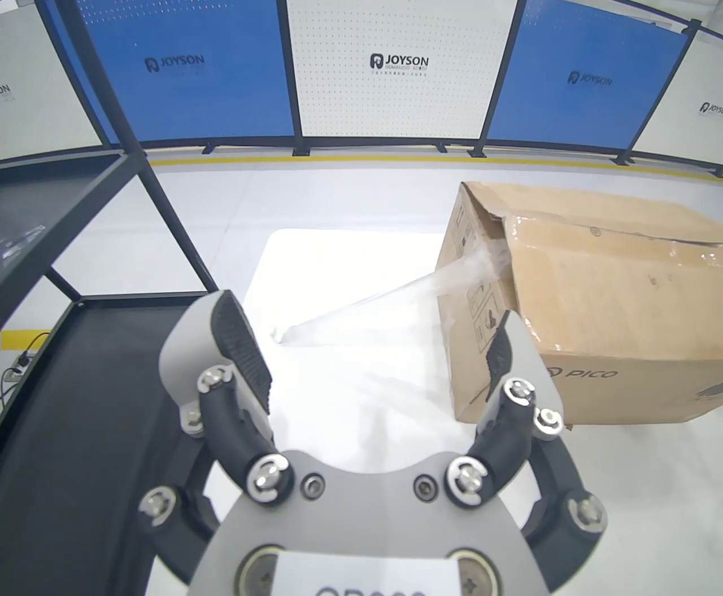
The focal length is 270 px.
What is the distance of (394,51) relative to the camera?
1713mm

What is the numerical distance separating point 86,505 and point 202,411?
0.566m

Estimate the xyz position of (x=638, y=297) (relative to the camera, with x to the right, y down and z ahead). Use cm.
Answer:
(21.7, -0.1, 20.2)

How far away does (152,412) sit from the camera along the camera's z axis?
47.8 centimetres

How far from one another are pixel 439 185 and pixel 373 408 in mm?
1889

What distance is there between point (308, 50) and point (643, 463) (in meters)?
2.430

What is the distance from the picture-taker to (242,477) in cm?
6.3

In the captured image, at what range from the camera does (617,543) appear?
0.221 m

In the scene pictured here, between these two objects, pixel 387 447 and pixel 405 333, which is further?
pixel 405 333

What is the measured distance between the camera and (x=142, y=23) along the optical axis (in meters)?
1.481

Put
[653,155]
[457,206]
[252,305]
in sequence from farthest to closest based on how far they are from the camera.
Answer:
[653,155] → [252,305] → [457,206]

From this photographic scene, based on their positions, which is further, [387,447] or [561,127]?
[561,127]

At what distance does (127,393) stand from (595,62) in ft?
9.963

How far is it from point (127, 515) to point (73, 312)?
540mm

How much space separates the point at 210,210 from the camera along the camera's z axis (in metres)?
1.667

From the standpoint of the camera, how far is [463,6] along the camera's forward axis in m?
1.520

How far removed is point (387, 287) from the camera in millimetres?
432

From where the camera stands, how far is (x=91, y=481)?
396 millimetres

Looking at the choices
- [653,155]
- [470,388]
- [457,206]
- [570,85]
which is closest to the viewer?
[470,388]

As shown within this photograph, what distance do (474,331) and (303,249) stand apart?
341 mm

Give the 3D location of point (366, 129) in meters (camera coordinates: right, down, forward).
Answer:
(0.004, -1.334, 2.094)

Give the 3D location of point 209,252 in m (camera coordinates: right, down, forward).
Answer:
(-0.831, -0.243, 1.403)

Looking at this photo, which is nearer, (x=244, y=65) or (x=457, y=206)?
(x=457, y=206)
